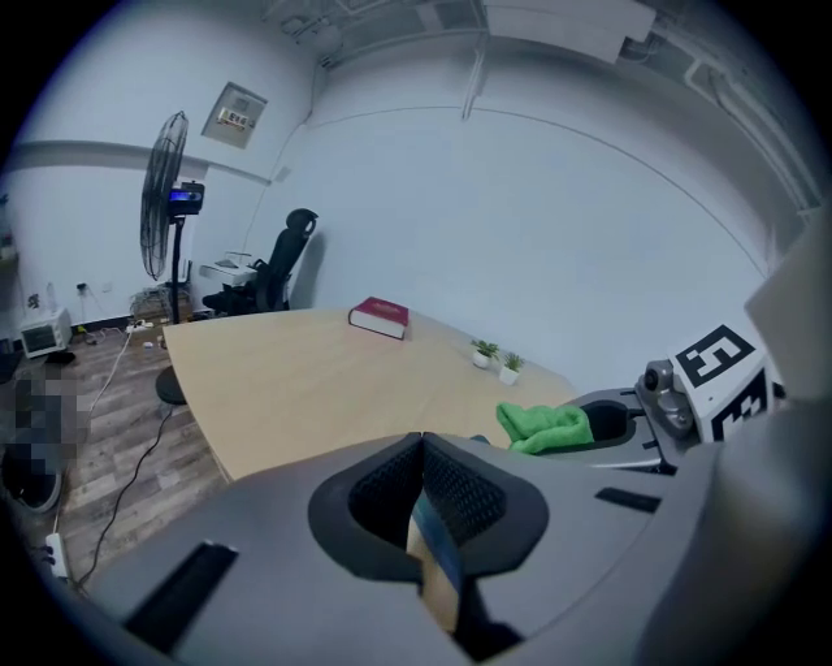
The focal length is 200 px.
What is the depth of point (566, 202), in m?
0.819
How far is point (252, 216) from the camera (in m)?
1.435
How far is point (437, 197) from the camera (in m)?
1.042
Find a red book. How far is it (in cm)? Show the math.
Position in the image: (378, 318)
Opposite edges: (353, 308), (407, 324)
Span in the image = √((407 - 353)² + (324 - 308)²) = 56 px
True span ≈ 17.3 cm
Depth = focal length × true span / span in the image = 200 × 17.3 / 56 = 61.8 cm
